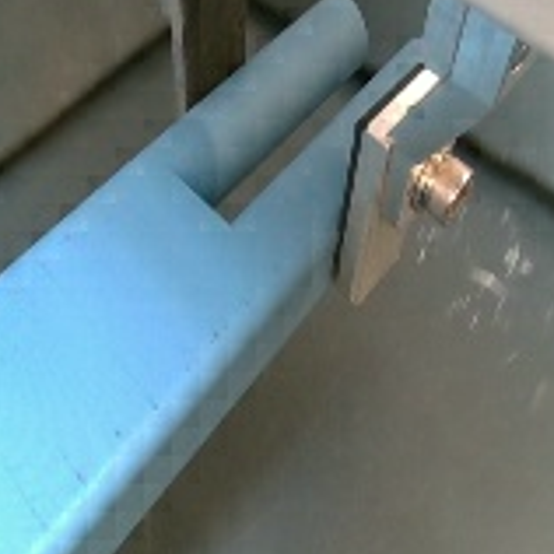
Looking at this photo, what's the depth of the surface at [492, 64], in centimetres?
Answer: 10.3 cm.
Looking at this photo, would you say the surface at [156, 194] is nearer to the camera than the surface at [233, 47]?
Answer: Yes.
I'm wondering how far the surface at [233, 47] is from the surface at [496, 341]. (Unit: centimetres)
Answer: The distance is about 12.0 cm.
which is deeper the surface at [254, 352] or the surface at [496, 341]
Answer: That would be the surface at [496, 341].
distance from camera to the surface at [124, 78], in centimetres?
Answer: About 26.5 cm from the camera.
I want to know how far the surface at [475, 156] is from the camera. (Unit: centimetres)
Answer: Maybe 23.8 cm.
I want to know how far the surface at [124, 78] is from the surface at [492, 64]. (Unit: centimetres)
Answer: ~20.3 cm
